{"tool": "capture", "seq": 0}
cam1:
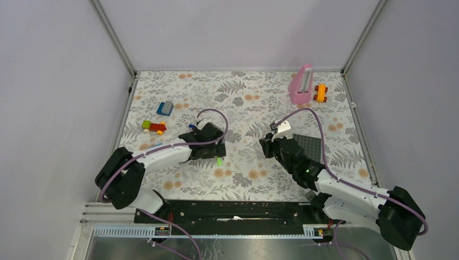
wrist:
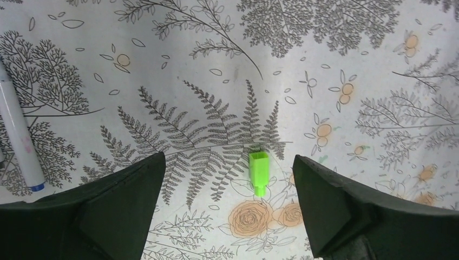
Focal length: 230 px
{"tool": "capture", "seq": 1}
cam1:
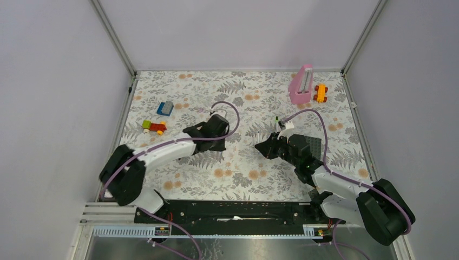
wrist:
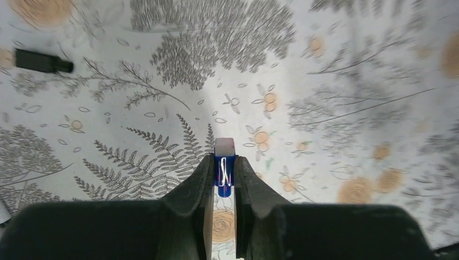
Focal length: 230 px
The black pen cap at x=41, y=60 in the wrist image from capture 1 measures 1.2 cm across.
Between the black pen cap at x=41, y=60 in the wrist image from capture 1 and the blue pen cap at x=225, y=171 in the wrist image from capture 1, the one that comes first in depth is the blue pen cap.
